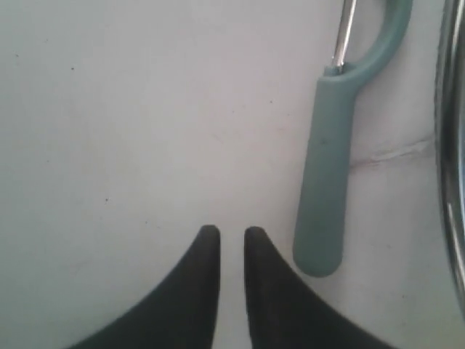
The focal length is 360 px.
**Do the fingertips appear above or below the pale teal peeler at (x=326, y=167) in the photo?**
below

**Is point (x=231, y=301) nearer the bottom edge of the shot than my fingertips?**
yes

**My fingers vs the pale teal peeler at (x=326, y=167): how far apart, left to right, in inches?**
1.7 to the right

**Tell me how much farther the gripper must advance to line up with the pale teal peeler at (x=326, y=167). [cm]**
5.0

